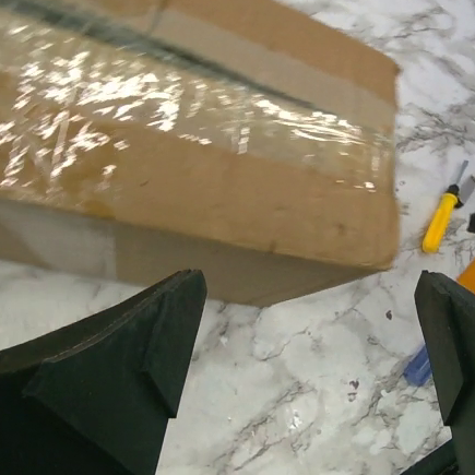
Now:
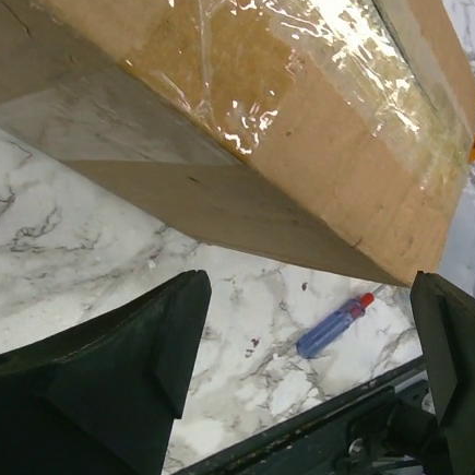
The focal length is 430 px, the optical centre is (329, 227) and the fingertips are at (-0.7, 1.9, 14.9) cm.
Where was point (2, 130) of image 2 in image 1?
[75, 275]
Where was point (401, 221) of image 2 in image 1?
[315, 212]
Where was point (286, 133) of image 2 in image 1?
[140, 185]
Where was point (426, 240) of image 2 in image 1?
[364, 220]
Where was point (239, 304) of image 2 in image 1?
[323, 351]
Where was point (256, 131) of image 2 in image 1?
[113, 194]
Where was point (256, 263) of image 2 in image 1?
[325, 309]
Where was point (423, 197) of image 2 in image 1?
[331, 182]
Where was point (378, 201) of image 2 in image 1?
[276, 204]
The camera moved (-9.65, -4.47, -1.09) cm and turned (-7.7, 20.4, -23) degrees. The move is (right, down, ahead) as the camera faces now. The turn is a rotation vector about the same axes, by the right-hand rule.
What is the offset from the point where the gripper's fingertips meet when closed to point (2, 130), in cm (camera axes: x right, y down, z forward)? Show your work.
Same point in image 1: (75, 275)
Lens distortion: small
Corrected for the turn = (75, 275) rotated by (7.7, -20.4, 23) degrees = (-187, 44)
Parallax in x = -187 - 2 = -189 px
Pixels from centre = -187 - 329 = -516 px
Depth = (focal length · move right - pixels from centre · move ahead) / parallax = (430 · (-9.65) - (-516) · (-1.09)) / (-189) = (-4149.5 - 562.44) / (-189) = -4711.94 / (-189) = 24.9 cm
Right of the camera ≈ -19.2 cm
Down from the camera ≈ -5.7 cm
From the fingertips = (right, down, depth) - fingertips = (-19.2, -5.7, 24.9) - (-0.7, 1.9, 14.9) = (-18.5, -7.6, 10.0) cm
Between the fingers? no
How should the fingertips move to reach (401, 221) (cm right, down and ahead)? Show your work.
Same point in image 1: (315, 212)
Lens distortion: small
Corrected for the turn = (315, 212) rotated by (7.7, -20.4, 23) degrees = (176, 114)
Parallax in x = 176 - 401 = -225 px
Pixels from centre = 176 - 329 = -153 px
Depth = (focal length · move right - pixels from centre · move ahead) / parallax = (430 · (-9.65) - (-153) · (-1.09)) / (-225) = (-4149.5 - 166.77) / (-225) = -4316.27 / (-225) = 19.2 cm
Right of the camera = (x - centre x) · depth / focal length = (401 - 329) · 19.2 / 430 = 3.2 cm
Down from the camera = (y - centre y) · depth / focal length = (221 - 227) · 19.2 / 430 = -0.3 cm
From the fingertips = (right, down, depth) - fingertips = (3.2, -0.3, 19.2) - (-0.7, 1.9, 14.9) = (3.9, -2.2, 4.3) cm
Between the fingers? no
